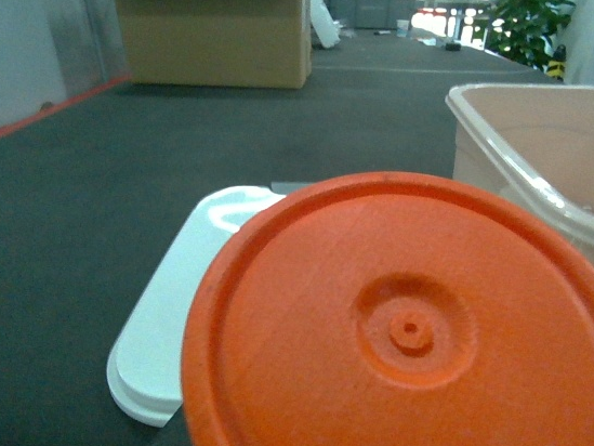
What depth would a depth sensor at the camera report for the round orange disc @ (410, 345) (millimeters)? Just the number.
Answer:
68
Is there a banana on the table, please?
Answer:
No, there isn't one.
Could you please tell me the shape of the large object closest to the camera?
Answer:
It is round, like a disc.
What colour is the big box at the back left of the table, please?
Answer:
The box is brown.
